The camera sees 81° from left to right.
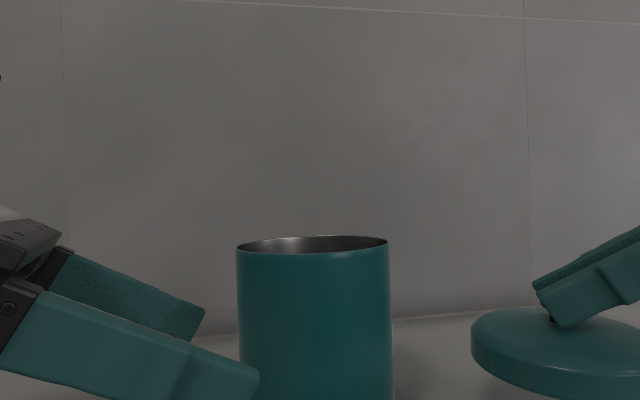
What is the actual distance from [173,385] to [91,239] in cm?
35.5

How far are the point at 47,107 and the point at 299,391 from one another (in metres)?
0.428

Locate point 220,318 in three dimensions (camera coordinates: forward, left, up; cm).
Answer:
(46.4, 12.2, -14.6)

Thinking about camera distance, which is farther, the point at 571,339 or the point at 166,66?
the point at 166,66

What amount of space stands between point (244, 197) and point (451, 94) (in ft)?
1.027

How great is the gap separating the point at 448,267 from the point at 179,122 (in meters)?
0.398

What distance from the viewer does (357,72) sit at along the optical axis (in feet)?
1.625

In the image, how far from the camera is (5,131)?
42.4 centimetres

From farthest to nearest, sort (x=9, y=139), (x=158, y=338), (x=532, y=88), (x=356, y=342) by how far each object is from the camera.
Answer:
(x=532, y=88) → (x=9, y=139) → (x=356, y=342) → (x=158, y=338)

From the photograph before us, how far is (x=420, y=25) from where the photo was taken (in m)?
0.511

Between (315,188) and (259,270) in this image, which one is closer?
(259,270)

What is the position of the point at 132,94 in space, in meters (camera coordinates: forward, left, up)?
(0.447, 0.222, 0.125)

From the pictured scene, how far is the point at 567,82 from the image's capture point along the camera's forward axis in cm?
55.0

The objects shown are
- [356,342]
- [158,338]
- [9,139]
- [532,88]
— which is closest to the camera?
[158,338]

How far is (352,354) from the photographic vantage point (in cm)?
21.7

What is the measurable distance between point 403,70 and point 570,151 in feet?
0.910

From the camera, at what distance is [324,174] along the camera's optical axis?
1.598ft

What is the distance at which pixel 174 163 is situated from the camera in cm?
45.5

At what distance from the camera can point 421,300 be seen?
0.510 m

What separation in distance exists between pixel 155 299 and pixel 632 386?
0.286 metres

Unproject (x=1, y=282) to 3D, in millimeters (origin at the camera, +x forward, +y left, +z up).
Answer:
(130, 110, -28)

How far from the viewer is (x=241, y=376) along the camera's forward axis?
6.64 inches

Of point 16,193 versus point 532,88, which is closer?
point 16,193
